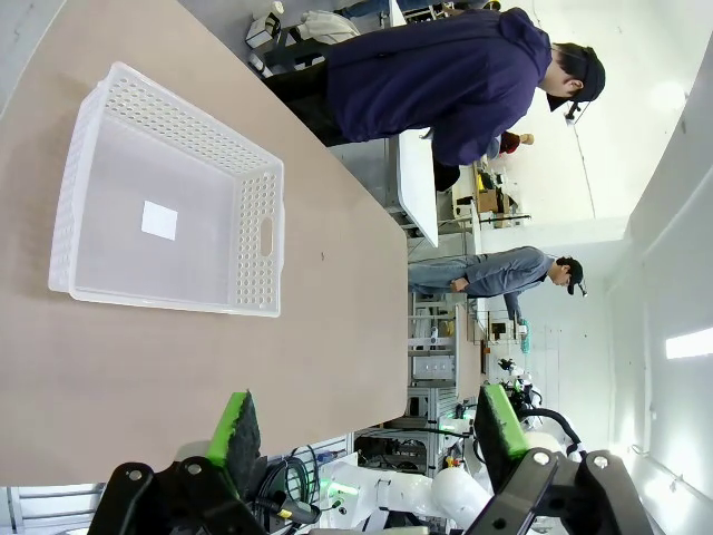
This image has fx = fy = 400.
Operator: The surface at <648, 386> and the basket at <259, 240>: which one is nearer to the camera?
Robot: the basket at <259, 240>
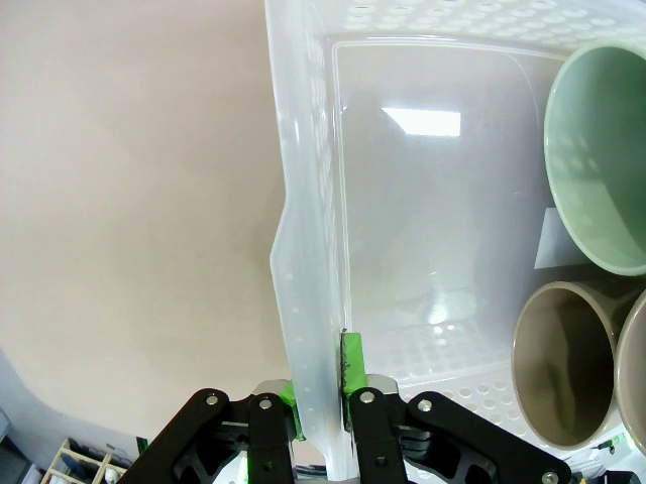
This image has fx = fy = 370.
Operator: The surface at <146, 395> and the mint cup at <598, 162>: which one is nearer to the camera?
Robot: the mint cup at <598, 162>
